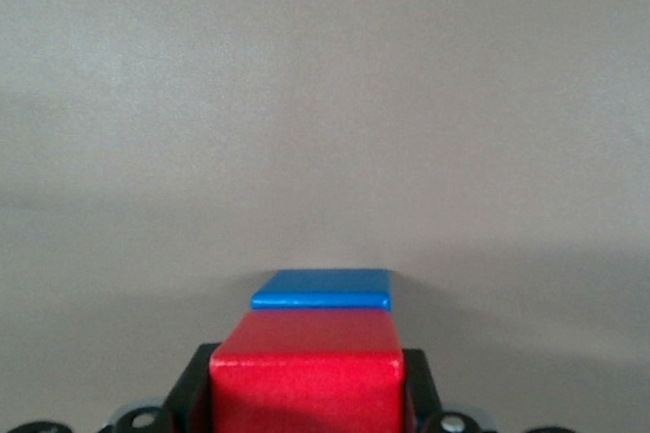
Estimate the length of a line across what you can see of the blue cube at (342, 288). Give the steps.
Physical span ≈ 4.8 cm
Edges: (261, 288), (391, 289)
Span in the image = √((391 − 261)² + (289 − 288)²) = 130 px
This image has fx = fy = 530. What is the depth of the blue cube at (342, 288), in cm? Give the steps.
Depth = focal length × physical span / span in the image = 530 × 4.8 / 130 = 19.6 cm
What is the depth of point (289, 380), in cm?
13.4
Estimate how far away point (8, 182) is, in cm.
24.4
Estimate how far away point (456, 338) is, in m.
0.233
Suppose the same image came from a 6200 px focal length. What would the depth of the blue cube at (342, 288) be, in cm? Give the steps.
Depth = focal length × physical span / span in the image = 6200 × 4.8 / 130 = 228.9 cm
